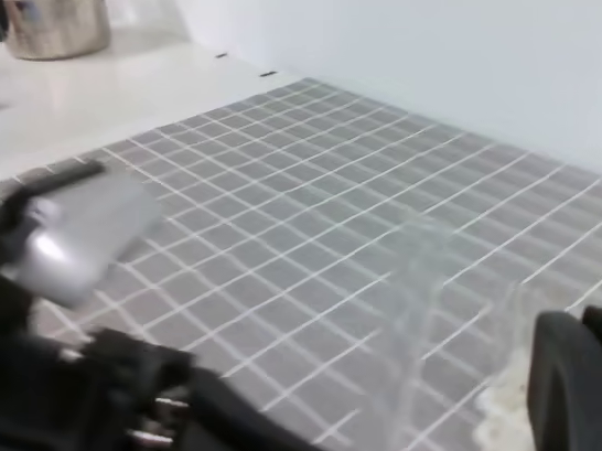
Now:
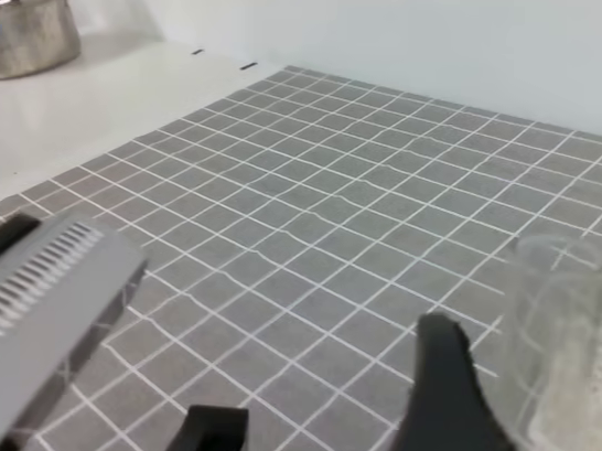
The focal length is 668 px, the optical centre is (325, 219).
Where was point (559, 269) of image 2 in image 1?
[529, 283]
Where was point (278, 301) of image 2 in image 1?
[276, 284]
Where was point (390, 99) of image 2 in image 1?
[398, 118]
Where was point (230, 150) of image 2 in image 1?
[244, 148]
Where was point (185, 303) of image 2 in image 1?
[191, 278]
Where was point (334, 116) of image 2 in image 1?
[344, 128]
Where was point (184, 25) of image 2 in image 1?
[211, 29]
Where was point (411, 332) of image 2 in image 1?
[393, 322]
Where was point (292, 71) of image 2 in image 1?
[309, 82]
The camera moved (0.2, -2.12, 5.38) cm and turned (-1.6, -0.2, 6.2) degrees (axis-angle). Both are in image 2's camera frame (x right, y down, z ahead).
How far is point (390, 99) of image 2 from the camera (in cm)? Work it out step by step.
Match in image 1: (398, 118)
Lens distortion: small
Corrected for the turn = (398, 118) rotated by (1.6, 0.2, -6.2) degrees = (388, 91)
Shift in y = 91 - 99 = -8 px, too small to triangulate
Depth: about 89.3 cm
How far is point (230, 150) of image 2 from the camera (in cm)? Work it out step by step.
Match in image 1: (244, 148)
Lens distortion: small
Corrected for the turn = (244, 148) rotated by (1.6, 0.2, -6.2) degrees = (238, 138)
Shift in y = 138 - 150 = -12 px
Pixels from centre = 138 - 219 = -81 px
Depth = (focal length * move down - pixels from centre * move ahead) / shift = (668 * (-2.12) - (-81) * 5.38) / (-12) = (-1416.16 - (-435.78)) / (-12) = -980.38 / (-12) = 81.7 cm
